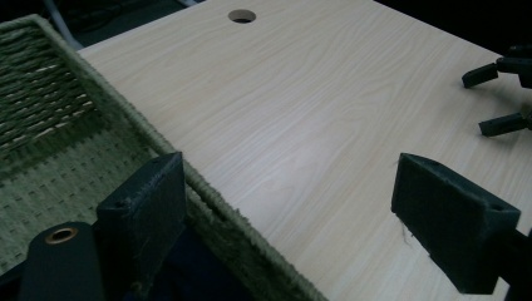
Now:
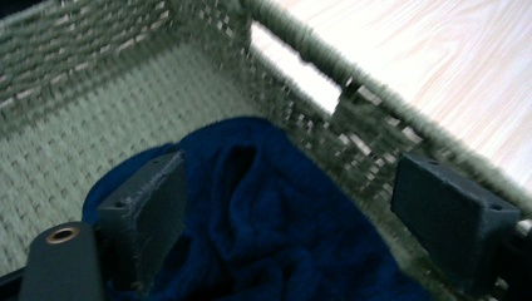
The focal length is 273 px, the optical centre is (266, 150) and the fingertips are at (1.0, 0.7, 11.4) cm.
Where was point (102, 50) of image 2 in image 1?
[15, 140]
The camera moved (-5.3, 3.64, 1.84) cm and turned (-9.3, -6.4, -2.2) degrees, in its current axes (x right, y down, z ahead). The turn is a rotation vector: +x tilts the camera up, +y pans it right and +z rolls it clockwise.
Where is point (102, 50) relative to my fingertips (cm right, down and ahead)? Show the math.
In image 1: (15, 140)
Lens distortion: small
Without the rotation = (15, 140) rotated by (9.3, 6.4, 2.2) degrees = (63, 89)
Shift in x = 63 - 102 = -39 px
Pixels from centre = 63 - 266 = -203 px
Depth = (focal length × move right - pixels from centre × move ahead) / shift = (273 × (-5.3) - (-203) × 1.84) / (-39) = (-1446.9 - (-373.52)) / (-39) = -1073.38 / (-39) = 27.5 cm
Right of the camera ≈ -16.7 cm
Down from the camera ≈ -10.2 cm
Offset = (right, down, depth) - fingertips = (-16.7, -10.2, 27.5) - (1.0, 0.7, 11.4) = (-17.7, -10.9, 16.1) cm
If I closed now, would that point be between the fingertips? no
